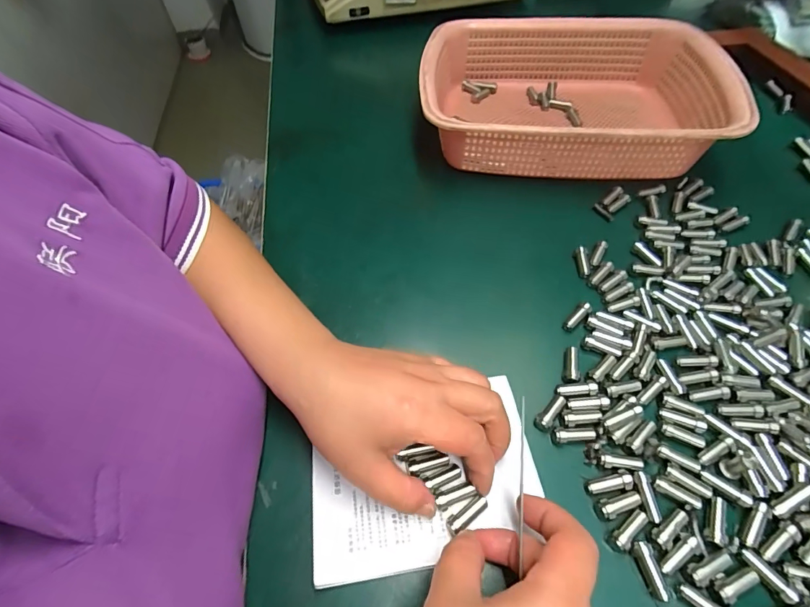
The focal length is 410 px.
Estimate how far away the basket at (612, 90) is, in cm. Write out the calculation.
Opposite edges: (419, 98), (754, 98)
True size: about 35.5 cm
Size in the image = 754 - 419 = 335 px
Distance from the camera = focal length * true size / size in the image = 410 * 35.5 / 335 = 43.4 cm
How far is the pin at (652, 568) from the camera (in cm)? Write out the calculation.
Opposite edges: (636, 540), (664, 603)
True size: about 3.7 cm
Size in the image = sqrt((664 - 636)^2 + (603 - 540)^2) = 69 px
Distance from the camera = focal length * true size / size in the image = 410 * 3.7 / 69 = 22.0 cm
